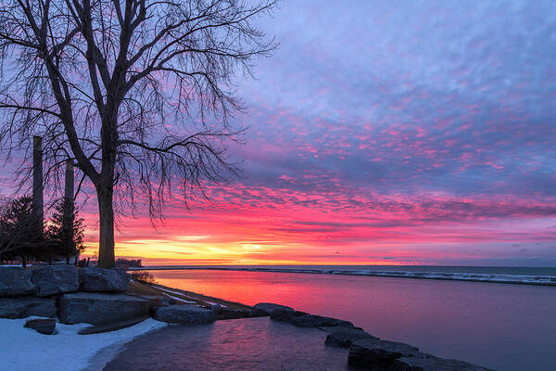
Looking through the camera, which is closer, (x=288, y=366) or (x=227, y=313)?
(x=288, y=366)

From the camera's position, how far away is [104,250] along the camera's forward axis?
12203 mm

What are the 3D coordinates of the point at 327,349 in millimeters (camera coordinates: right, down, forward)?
(1201, 3962, 8430)

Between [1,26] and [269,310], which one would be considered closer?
[1,26]

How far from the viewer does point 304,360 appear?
7359 millimetres

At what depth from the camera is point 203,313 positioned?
36.2 feet

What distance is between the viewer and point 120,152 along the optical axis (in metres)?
11.1

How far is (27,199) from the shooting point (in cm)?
1099

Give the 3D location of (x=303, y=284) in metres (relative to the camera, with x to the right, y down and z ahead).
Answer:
(2.90, 11.23, 39.59)

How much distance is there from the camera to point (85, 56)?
11.5 meters

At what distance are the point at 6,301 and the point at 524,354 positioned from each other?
48.7ft

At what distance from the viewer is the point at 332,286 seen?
37.1m

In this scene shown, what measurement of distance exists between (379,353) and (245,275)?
177ft

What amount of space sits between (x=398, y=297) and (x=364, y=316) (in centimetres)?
996

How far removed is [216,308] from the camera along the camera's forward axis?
40.3 ft

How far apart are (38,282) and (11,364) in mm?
3819

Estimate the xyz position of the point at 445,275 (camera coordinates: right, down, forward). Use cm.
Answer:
(3053, 1649, 6353)

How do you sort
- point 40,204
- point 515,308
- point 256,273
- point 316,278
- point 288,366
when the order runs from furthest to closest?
point 256,273 > point 316,278 > point 515,308 > point 40,204 > point 288,366

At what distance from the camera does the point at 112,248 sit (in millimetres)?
12406

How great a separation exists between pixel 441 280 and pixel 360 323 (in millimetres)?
45086

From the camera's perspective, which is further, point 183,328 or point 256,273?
point 256,273

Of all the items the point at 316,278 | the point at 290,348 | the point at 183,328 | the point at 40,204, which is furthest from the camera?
the point at 316,278

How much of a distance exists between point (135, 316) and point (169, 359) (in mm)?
4104
